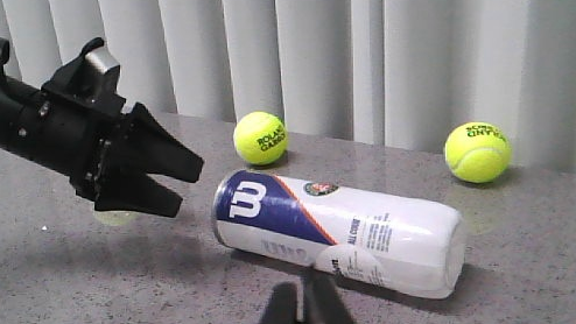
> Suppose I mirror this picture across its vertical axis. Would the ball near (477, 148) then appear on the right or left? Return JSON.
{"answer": "left"}
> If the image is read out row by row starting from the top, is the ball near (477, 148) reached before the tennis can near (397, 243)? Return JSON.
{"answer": "yes"}
